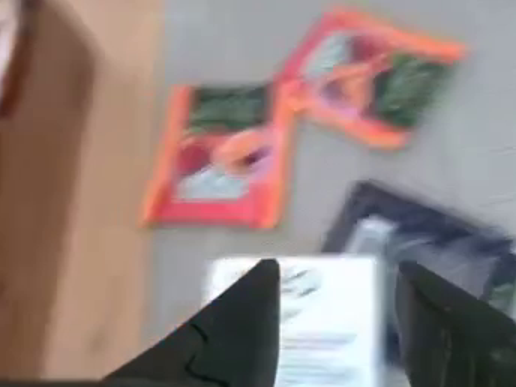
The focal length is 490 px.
**how far to the white-and-orange tea sachet located at <320, 353> from the fingertips
Tell me briefly.**
Close to 5.6 cm.

